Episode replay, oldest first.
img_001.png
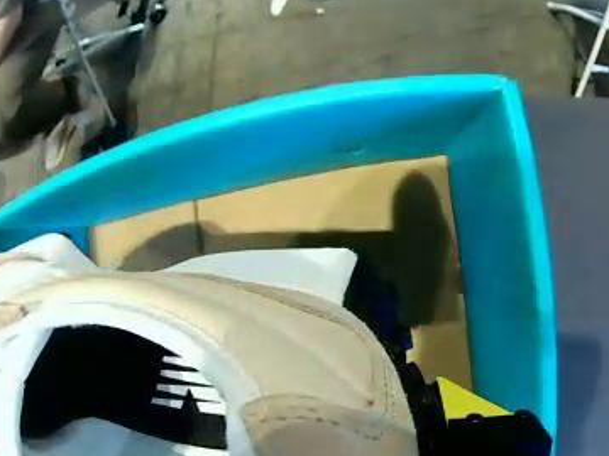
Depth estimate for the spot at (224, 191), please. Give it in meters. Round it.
about 0.29 m
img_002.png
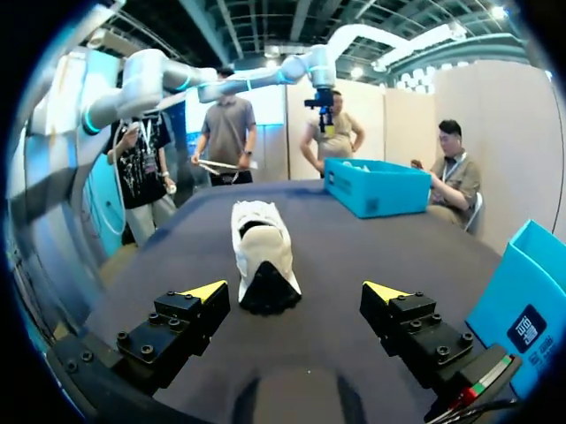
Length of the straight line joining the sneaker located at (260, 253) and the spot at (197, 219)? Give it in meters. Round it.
about 0.44 m
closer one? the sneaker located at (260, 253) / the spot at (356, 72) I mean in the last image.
the sneaker located at (260, 253)
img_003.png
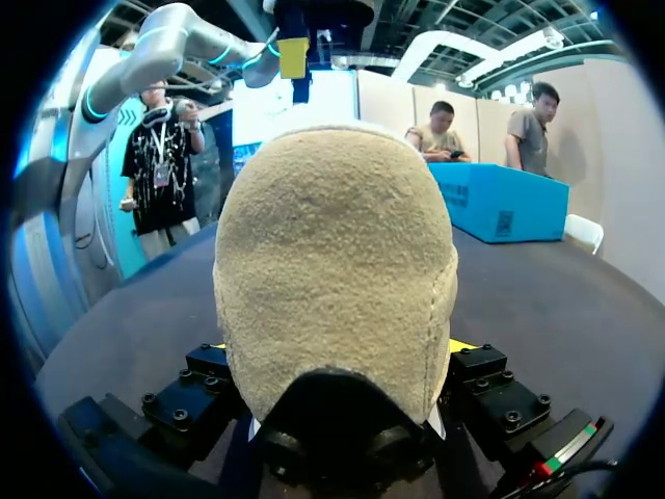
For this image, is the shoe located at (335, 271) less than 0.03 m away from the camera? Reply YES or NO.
NO
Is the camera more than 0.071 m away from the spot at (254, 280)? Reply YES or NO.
NO
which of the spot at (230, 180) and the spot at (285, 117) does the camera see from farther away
the spot at (230, 180)
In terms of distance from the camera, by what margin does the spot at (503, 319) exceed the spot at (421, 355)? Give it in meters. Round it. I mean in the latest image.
about 0.10 m
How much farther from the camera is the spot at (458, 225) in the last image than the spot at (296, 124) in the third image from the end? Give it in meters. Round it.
0.26 m
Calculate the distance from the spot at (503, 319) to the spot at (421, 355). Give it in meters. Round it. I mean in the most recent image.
about 0.16 m
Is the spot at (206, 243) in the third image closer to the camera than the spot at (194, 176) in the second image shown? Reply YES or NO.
YES
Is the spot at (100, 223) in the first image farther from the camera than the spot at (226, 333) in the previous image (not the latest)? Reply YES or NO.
YES
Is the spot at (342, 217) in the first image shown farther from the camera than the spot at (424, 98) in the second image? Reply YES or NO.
NO
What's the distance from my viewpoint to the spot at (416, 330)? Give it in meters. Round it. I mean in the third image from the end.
about 0.26 m
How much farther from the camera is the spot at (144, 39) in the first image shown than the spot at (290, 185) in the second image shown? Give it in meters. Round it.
0.29 m
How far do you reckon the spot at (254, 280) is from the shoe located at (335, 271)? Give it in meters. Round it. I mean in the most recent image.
about 0.02 m
